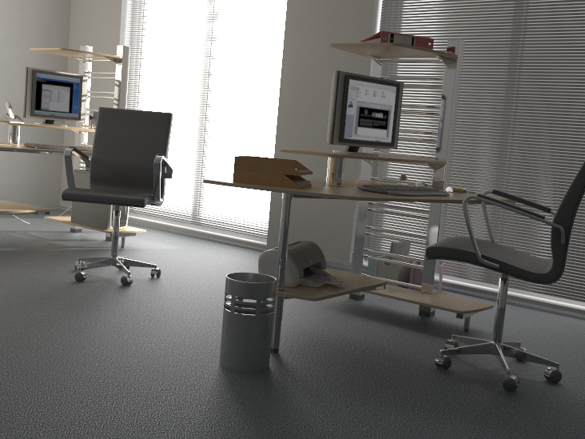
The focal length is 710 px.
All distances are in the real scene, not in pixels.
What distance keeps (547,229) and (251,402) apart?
9.10 ft

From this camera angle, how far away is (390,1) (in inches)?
203

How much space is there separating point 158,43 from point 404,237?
10.1 ft

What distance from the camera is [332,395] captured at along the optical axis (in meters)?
2.69

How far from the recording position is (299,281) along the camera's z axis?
318 centimetres

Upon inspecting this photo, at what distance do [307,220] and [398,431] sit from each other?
3.27m

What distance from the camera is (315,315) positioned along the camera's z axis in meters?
3.88

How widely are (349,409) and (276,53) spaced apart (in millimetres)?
3971

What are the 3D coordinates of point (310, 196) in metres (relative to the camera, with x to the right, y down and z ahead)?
(0.08, -0.10, 3.12)

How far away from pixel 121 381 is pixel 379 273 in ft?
8.32

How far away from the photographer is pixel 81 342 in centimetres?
303

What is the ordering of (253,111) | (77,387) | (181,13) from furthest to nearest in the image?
(181,13) → (253,111) → (77,387)

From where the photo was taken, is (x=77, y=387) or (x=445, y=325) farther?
(x=445, y=325)

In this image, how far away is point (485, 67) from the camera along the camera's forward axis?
188 inches

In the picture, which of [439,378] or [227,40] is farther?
[227,40]

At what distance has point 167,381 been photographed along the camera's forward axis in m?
2.67

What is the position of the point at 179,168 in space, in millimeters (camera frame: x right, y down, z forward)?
(-1042, -471, 6494)

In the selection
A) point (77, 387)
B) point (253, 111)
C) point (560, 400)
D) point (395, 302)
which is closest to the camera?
point (77, 387)

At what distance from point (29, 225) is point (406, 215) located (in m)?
3.54

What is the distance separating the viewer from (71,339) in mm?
3064

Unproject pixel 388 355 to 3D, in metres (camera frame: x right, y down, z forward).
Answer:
(0.44, 0.62, 3.27)

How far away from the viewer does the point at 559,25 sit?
4.48 m

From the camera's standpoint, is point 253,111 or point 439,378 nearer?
point 439,378
